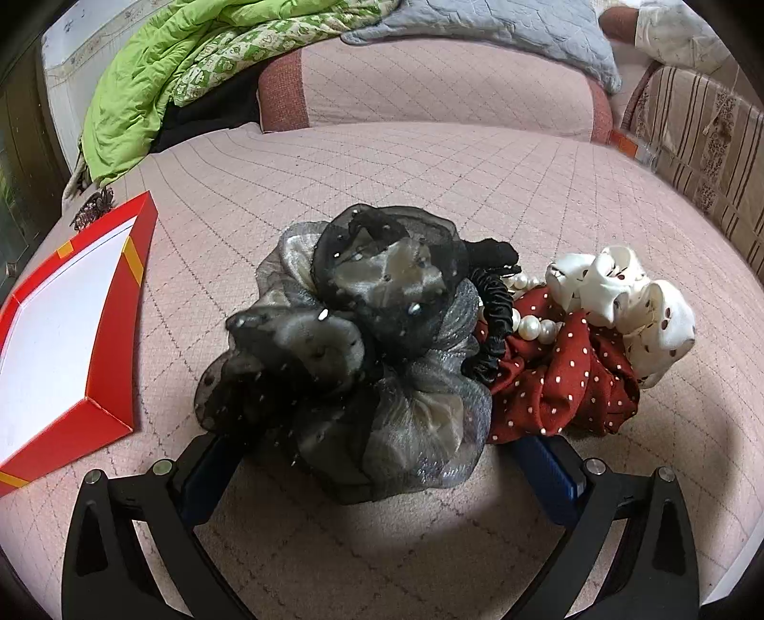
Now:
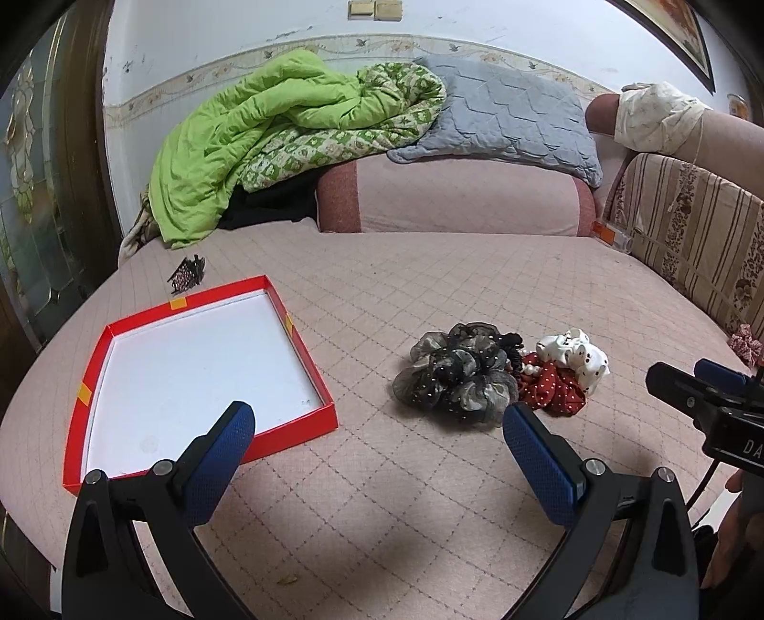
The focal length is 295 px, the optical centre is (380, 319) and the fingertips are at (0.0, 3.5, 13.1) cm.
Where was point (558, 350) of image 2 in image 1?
[602, 290]
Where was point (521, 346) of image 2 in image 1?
[516, 270]
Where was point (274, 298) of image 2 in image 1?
[141, 225]
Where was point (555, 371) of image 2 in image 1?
[588, 340]
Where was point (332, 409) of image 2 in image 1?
[97, 404]
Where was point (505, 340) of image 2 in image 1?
[478, 254]
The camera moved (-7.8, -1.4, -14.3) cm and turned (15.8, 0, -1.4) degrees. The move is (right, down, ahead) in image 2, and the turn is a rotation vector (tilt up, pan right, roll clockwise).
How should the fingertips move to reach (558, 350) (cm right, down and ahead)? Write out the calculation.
Match in image 1: (602, 290)
Lens distortion: too large to triangulate
Estimated depth ≈ 22.7 cm
Right of the camera ≈ 15.9 cm
Down from the camera ≈ 2.7 cm
From the fingertips = (right, down, depth) − fingertips = (15.9, 2.7, 22.7) − (0.0, 3.5, 13.1) = (15.9, -0.8, 9.6) cm
Between the fingers? no
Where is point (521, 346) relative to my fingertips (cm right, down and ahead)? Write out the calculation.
Match in image 1: (516, 270)
Lens distortion: small
With the camera's turn undone = (516, 270) rotated by (-15.8, 0, 1.4) degrees = (515, 355)
Parallax in y = 355 − 346 = 9 px, too small to triangulate
Estimated depth ≈ 28.4 cm
Right of the camera ≈ 14.9 cm
Down from the camera ≈ 2.9 cm
From the fingertips = (right, down, depth) − fingertips = (14.9, 2.9, 28.4) − (0.0, 3.5, 13.1) = (14.9, -0.6, 15.3) cm
Between the fingers? no
